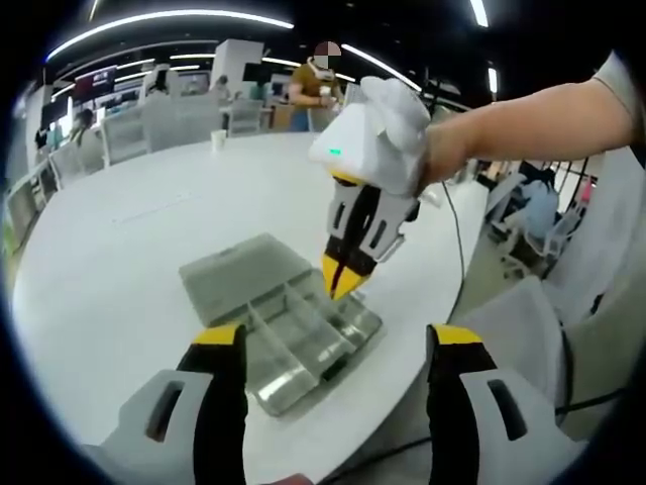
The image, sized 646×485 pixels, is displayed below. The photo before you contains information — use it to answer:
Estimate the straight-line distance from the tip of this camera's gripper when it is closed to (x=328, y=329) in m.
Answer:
0.098

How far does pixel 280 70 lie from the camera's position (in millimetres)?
3799

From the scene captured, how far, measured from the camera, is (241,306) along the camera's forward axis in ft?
0.698

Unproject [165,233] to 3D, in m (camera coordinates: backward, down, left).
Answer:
(-0.327, -0.002, 0.330)

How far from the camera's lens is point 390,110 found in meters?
0.103

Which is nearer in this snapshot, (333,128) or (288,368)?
(333,128)

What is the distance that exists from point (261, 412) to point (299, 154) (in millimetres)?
879

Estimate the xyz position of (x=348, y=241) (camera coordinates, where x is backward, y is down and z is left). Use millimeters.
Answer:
(-206, 7, -15)

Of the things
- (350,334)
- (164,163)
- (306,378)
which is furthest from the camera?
(164,163)

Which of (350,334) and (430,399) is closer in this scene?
(430,399)

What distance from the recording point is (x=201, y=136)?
95.8 cm

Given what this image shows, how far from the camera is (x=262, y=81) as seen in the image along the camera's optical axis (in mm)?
2942

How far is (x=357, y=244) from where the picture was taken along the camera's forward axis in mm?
200

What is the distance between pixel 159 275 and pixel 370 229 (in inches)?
12.71

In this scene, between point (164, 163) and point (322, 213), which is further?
point (164, 163)

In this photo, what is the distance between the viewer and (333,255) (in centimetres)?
21.2

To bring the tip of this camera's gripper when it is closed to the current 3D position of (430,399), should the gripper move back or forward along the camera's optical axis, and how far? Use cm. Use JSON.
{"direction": "back", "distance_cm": 5.9}

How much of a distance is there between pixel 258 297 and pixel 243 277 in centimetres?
6.3

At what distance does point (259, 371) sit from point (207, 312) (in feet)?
0.299

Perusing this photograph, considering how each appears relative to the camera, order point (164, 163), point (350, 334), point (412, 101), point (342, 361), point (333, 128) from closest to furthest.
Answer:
1. point (412, 101)
2. point (333, 128)
3. point (342, 361)
4. point (350, 334)
5. point (164, 163)

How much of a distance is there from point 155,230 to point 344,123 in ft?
1.386

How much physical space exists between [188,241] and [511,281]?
2.682 metres

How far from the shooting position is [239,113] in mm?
2232

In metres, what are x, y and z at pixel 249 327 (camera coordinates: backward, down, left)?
(-0.232, 0.114, 0.102)

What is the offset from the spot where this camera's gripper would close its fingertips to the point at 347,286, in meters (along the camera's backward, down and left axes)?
(-0.079, -0.001, -0.017)

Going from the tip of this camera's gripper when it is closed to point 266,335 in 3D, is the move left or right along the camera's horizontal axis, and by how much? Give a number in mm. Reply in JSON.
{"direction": "left", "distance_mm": 68}

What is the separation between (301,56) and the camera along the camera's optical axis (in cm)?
373.0
